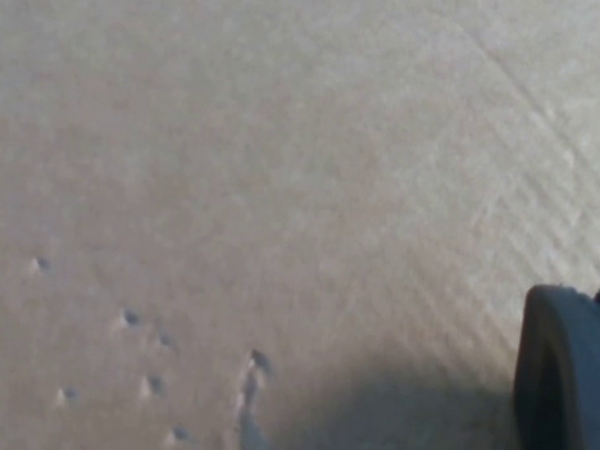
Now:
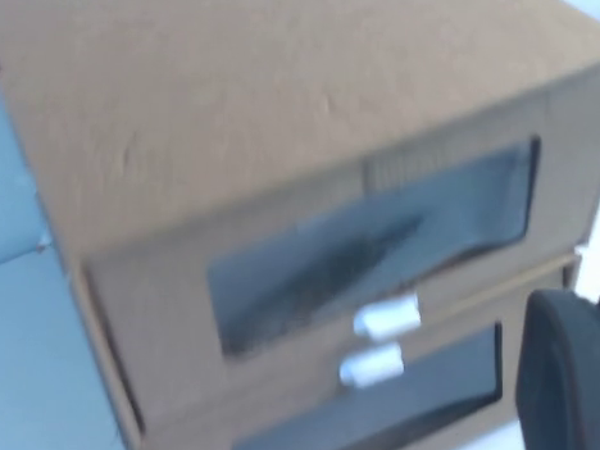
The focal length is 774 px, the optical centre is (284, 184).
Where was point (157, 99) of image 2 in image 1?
[267, 220]
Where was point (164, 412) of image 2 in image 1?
out of view
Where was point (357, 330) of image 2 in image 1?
out of view
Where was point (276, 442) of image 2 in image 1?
out of view
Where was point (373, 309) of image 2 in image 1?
out of view
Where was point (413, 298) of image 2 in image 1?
out of view
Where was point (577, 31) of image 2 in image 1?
out of view
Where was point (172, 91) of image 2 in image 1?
[301, 191]
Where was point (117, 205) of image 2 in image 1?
out of view
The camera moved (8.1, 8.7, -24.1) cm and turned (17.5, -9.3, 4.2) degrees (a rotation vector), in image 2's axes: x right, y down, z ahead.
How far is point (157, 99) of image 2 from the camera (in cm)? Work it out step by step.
Same point in image 1: (267, 220)
Lens distortion: small
Corrected for the turn = (267, 220) rotated by (-17.5, 9.3, -4.2) degrees = (409, 467)
Shift in y = 467 - 99 = 368 px
Pixels from centre = 467 - 184 = 283 px
Depth = (focal length × move down - pixels from centre × move ahead) / shift = (774 × 8.7 - 283 × (-24.1)) / 368 = (6733.8 - (-6820.3)) / 368 = 13554.1 / 368 = 36.8 cm
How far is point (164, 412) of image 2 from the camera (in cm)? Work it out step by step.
Same point in image 1: out of view, so can't triangulate
Estimated depth ≈ 36.0 cm
